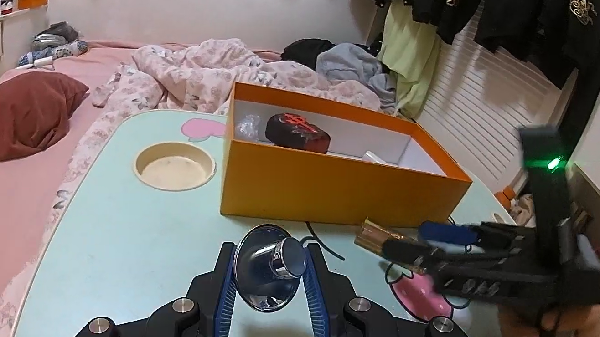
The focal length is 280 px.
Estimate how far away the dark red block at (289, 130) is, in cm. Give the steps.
True size ≈ 6.2 cm
Opposite edges: (266, 126), (330, 139)
Size in the image = √((330 - 266)² + (139 - 126)²) = 65 px
Distance = focal length · true size / size in the image = 280 · 6.2 / 65 = 26.7 cm
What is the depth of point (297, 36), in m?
1.39
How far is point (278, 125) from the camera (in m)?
0.26
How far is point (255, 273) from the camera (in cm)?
10.5
